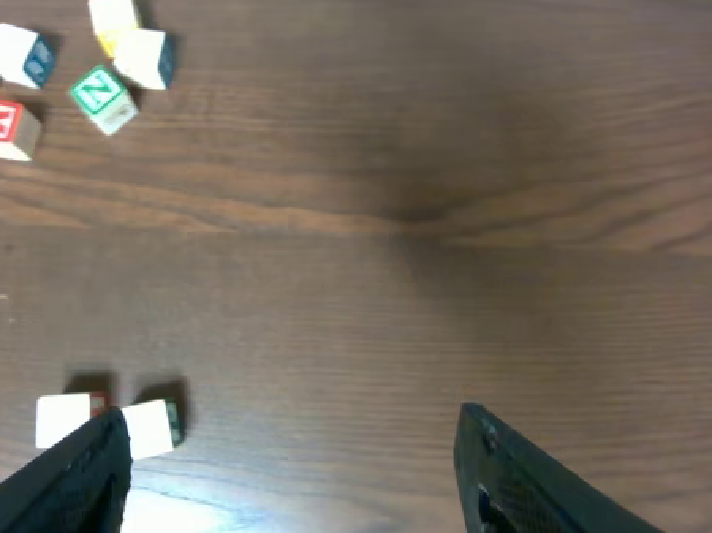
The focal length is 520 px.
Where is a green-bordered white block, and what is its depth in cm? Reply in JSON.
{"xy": [103, 98], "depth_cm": 35.0}
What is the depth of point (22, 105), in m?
0.383
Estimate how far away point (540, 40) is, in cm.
38.3
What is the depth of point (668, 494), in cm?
31.4
